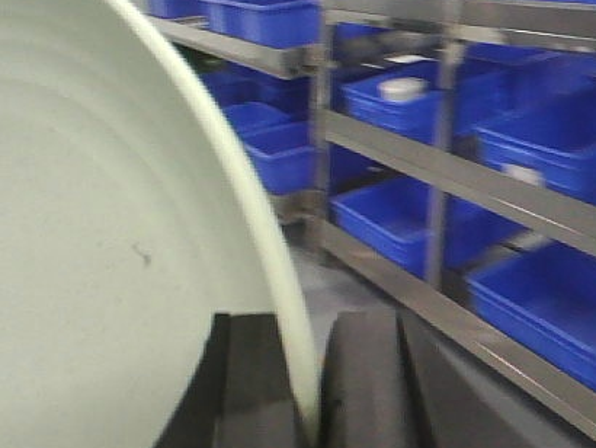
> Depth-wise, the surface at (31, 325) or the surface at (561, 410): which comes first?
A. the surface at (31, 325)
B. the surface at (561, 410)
A.
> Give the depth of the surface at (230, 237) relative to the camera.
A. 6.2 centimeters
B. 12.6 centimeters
B.
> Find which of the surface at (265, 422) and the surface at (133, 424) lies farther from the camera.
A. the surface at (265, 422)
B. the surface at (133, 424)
B.
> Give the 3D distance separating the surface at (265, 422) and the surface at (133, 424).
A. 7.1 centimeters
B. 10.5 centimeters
A.
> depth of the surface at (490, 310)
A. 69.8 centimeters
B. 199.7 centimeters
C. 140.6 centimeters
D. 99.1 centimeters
B.
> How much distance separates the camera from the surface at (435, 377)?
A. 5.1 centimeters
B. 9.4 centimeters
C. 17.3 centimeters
B.
